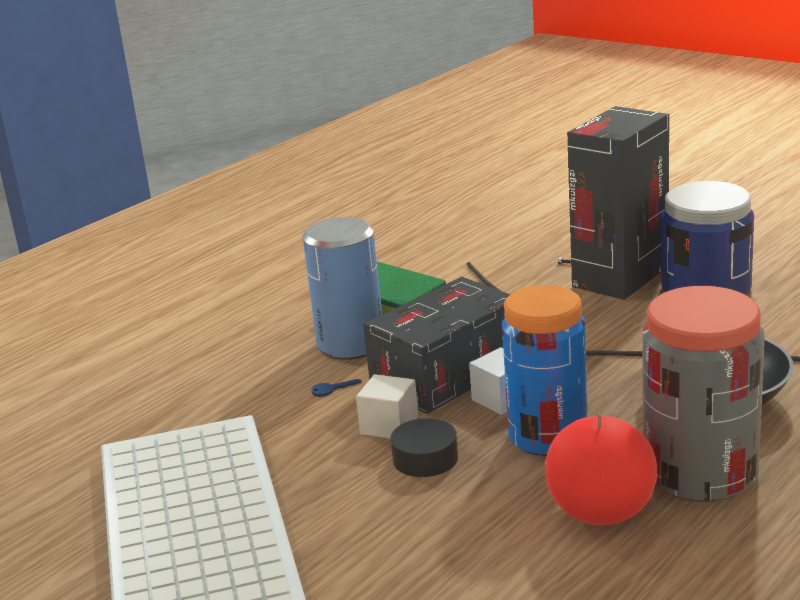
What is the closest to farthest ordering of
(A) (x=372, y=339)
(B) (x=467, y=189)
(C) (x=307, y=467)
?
(C) (x=307, y=467) < (A) (x=372, y=339) < (B) (x=467, y=189)

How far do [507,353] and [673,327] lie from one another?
0.150 metres

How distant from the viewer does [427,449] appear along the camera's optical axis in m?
1.016

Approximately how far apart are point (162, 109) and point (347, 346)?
346.7 cm

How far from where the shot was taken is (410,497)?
39.26 inches

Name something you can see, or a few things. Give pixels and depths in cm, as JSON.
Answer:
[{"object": "box", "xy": [437, 339], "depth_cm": 109.1}, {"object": "key", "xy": [329, 388], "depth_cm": 115.7}]

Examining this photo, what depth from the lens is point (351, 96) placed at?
4787mm

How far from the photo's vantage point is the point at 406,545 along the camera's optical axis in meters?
0.942

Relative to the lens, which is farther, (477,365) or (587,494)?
(477,365)

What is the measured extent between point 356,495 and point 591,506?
7.72 inches

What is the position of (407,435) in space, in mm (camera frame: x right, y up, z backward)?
(6, -110, -1038)

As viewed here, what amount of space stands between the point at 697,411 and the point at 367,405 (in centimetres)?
28.4

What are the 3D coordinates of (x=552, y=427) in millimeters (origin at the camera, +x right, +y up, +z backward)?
(121, -101, -1013)

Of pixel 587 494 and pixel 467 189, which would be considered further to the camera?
pixel 467 189

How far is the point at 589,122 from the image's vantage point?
1255mm

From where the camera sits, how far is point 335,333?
119.5 cm

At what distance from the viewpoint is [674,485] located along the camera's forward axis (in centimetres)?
95.6

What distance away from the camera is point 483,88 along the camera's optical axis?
6.428 feet
